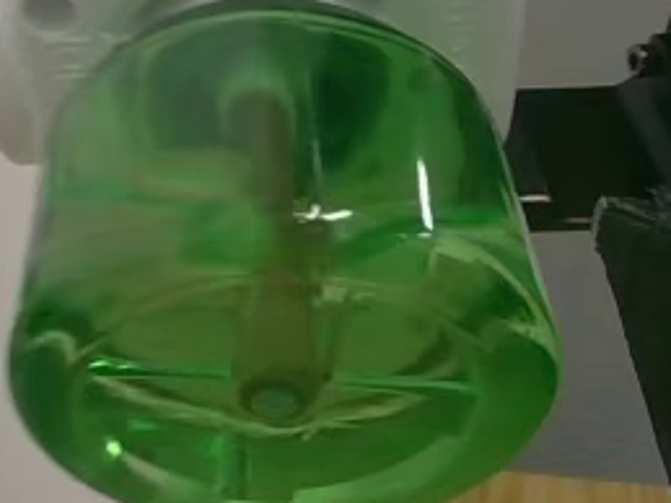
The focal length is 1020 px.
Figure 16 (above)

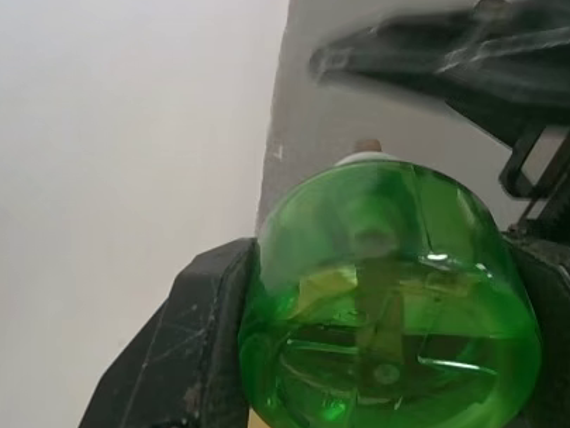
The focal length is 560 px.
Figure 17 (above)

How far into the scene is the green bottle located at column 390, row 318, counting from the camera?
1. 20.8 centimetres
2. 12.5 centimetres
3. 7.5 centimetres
3
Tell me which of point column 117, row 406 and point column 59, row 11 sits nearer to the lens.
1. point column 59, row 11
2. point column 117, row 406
2
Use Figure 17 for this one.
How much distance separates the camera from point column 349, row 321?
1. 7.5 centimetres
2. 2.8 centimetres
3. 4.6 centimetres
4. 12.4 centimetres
1
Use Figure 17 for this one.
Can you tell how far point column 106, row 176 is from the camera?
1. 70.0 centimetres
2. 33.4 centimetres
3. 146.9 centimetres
2
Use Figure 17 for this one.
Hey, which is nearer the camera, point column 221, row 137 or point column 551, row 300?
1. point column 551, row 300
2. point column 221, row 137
1
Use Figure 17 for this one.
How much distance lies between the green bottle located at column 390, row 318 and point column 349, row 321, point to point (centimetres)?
0.6 centimetres.
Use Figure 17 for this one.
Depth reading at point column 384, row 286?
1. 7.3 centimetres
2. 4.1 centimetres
1
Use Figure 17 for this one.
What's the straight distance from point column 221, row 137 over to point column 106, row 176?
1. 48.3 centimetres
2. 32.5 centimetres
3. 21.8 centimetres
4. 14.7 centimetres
3
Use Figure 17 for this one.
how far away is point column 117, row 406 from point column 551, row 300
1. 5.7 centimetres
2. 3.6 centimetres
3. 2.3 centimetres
1
